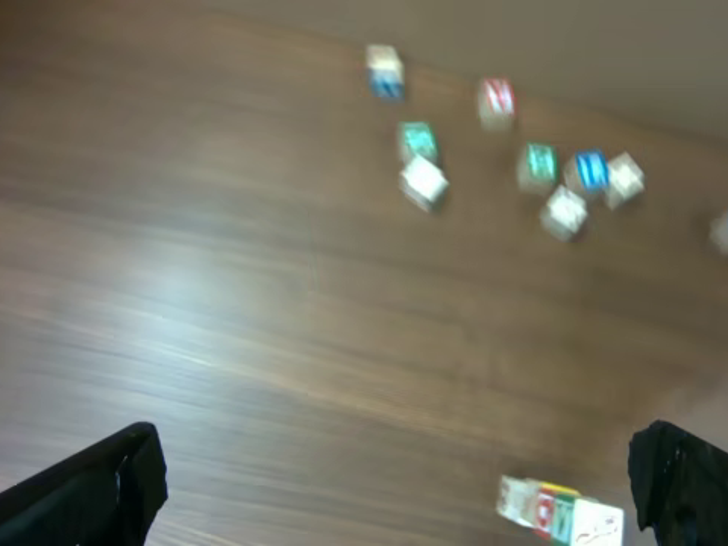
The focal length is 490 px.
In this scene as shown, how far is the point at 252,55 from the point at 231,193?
0.592 ft

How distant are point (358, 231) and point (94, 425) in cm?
29.1

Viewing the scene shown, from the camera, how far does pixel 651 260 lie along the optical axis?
501 mm

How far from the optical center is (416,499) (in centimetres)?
42.0

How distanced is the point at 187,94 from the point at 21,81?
0.174 meters

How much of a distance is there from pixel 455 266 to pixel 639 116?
271mm

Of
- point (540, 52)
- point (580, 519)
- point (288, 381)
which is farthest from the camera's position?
point (540, 52)

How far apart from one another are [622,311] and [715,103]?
235mm

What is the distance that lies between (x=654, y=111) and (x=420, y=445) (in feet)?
1.402

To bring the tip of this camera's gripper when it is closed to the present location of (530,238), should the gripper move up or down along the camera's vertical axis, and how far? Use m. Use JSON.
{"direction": "up", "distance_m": 0.070}

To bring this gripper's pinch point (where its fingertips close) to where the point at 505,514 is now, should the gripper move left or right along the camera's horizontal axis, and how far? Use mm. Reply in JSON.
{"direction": "right", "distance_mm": 111}

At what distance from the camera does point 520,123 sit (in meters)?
0.556

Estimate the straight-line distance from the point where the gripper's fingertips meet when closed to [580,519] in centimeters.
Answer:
24.8

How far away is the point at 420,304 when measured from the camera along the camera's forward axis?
48.0 centimetres

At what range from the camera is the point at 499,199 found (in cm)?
52.2

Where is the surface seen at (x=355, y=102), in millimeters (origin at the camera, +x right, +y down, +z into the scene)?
(-8, -193, 560)

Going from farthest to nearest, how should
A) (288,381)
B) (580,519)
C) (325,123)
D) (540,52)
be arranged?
1. (325,123)
2. (540,52)
3. (288,381)
4. (580,519)

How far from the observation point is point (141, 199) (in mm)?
513

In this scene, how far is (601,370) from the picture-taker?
18.09 inches

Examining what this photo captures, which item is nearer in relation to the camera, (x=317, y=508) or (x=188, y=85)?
(x=317, y=508)

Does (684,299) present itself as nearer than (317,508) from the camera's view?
No

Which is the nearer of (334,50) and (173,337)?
(173,337)

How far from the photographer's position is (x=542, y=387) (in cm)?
45.3

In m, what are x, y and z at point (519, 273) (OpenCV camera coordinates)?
(0.160, 0.001, 0.493)

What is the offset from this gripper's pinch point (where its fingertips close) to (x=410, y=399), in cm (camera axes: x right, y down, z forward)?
(3.6, 8.2, 35.3)

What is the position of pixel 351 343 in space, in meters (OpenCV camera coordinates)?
(-0.011, 0.066, 0.465)

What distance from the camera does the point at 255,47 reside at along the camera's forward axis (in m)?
0.583
